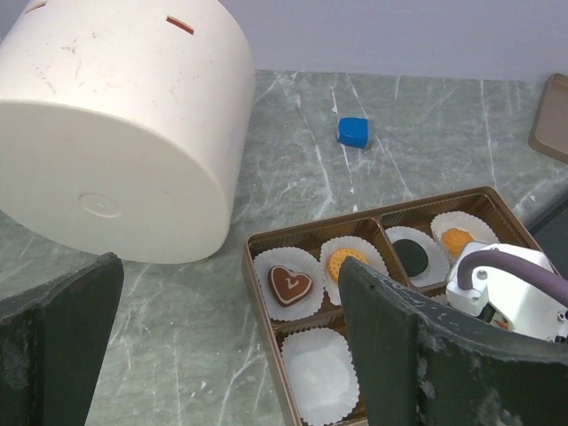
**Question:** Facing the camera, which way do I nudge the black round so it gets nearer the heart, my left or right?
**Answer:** right

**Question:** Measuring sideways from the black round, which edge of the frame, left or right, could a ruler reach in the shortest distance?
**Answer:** right

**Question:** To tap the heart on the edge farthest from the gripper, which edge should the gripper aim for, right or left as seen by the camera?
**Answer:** right

